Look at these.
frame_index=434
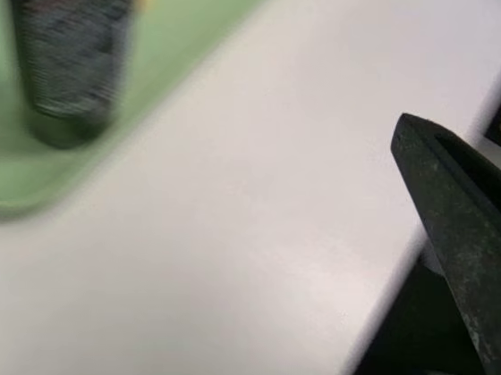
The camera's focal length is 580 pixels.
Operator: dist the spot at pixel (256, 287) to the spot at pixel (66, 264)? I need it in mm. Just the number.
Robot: 85
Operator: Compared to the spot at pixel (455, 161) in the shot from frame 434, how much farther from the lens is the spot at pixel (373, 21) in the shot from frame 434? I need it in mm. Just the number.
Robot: 266
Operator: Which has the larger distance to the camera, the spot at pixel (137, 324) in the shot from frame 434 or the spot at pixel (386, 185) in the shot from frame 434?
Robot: spot at pixel (386, 185) in the shot from frame 434
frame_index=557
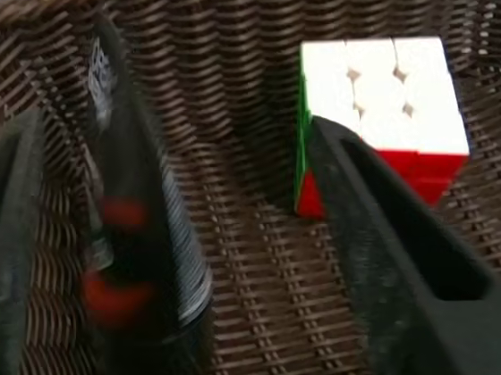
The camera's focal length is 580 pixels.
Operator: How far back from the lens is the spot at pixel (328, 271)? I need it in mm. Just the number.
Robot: 263
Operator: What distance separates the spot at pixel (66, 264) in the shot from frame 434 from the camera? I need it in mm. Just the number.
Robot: 242
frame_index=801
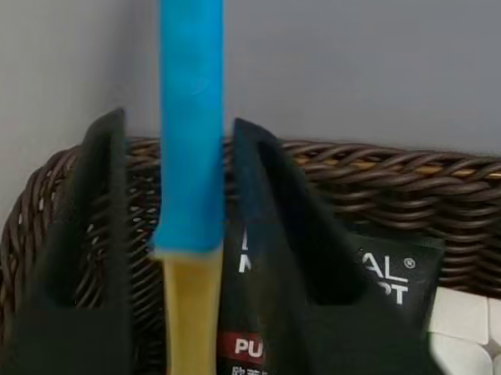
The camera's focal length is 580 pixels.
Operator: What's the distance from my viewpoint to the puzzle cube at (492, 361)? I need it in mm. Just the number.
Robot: 213
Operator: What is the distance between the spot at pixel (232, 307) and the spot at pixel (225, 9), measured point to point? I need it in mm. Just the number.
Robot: 96
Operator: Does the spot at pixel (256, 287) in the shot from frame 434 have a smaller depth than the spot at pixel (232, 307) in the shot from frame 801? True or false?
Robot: False
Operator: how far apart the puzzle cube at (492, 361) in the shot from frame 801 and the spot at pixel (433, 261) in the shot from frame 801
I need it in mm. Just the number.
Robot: 36
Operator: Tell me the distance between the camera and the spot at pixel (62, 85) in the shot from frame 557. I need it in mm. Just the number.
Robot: 244
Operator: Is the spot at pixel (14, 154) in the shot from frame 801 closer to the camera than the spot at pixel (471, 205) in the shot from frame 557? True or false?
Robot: True
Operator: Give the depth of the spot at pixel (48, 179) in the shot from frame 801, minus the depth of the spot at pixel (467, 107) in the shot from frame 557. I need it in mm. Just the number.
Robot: -113
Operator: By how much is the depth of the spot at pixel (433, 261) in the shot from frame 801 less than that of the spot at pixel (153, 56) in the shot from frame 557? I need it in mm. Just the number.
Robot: 33
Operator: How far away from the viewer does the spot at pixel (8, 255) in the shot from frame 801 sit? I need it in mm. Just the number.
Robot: 176
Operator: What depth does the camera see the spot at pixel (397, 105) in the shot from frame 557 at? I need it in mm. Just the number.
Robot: 232
